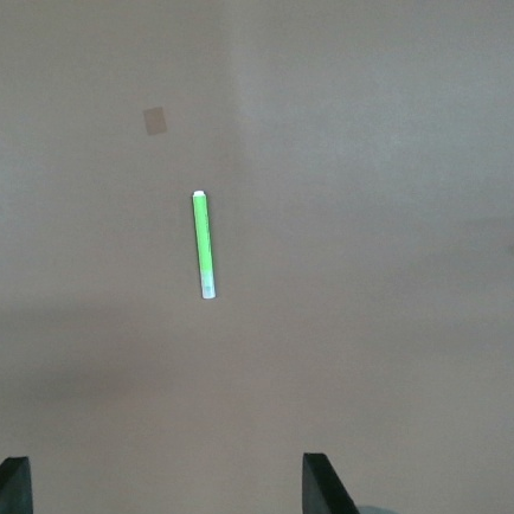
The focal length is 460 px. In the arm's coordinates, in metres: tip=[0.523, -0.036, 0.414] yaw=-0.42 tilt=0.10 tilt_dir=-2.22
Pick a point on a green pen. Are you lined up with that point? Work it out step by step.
Green pen: at (200, 200)
Going straight down, the gripper lands at: (197, 278)
Error right in the image ≈ 0.007 m
Error up in the image ≈ 0.095 m
Image right, in the arm's axes = (cos(yaw), sin(yaw)) = (cos(-0.42), sin(-0.42)) = (0.913, -0.408)
Image up, in the arm's axes = (-sin(yaw), cos(yaw)) = (0.408, 0.913)
Move = error right × image right + error up × image up = 0.007 × (0.913, -0.408) + 0.095 × (0.408, 0.913) = (0.045, 0.084) m
New position = tip + move = (0.523, -0.036) + (0.045, 0.084) = (0.568, 0.048) m
Length of the move = √(0.045² + 0.084²) = 0.095 m
Lined up (within 0.02 m)? 0.095 ≥ 0.02, so no
